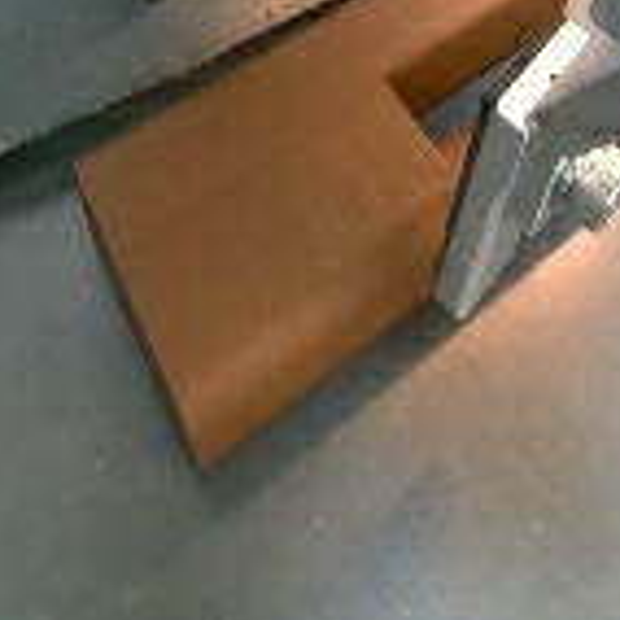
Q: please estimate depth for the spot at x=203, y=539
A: I'd say 14.9 centimetres.
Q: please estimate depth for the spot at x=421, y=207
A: I'd say 15.7 centimetres.
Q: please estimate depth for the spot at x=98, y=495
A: I'd say 15.2 centimetres.
